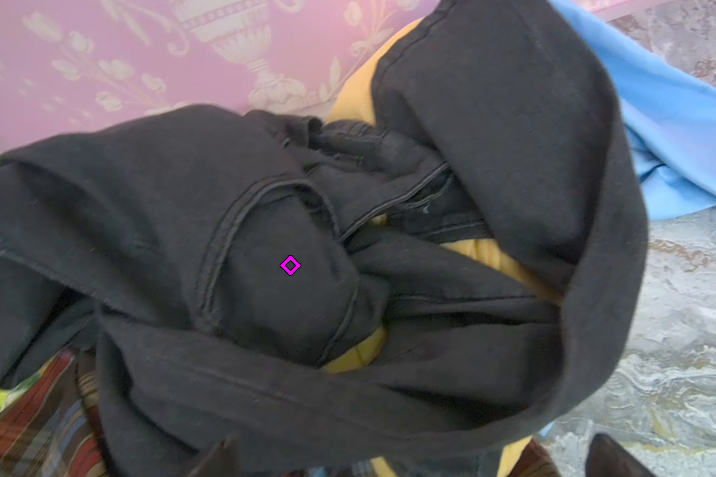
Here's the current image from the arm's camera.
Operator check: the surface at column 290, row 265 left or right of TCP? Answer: Left.
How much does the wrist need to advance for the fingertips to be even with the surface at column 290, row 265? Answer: 3.8 inches.
